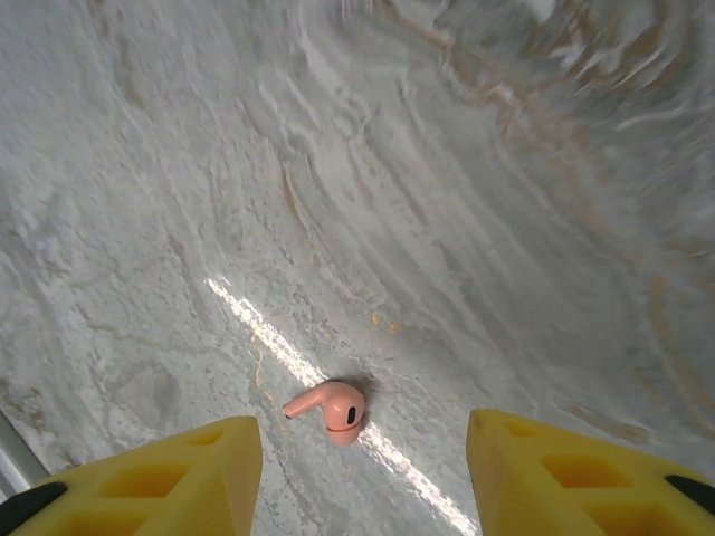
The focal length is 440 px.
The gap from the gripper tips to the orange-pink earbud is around 0.060 m.
